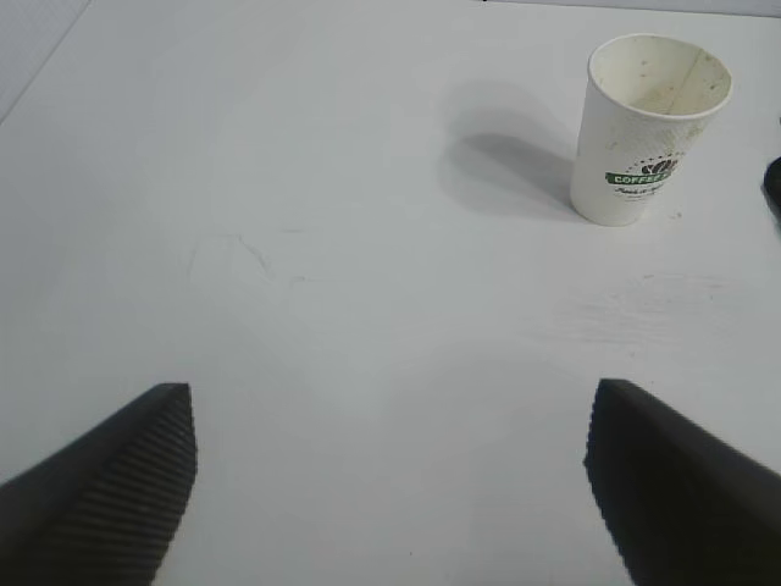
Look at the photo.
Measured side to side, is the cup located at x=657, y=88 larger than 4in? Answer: No.
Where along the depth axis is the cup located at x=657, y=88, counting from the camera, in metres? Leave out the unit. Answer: 0.450
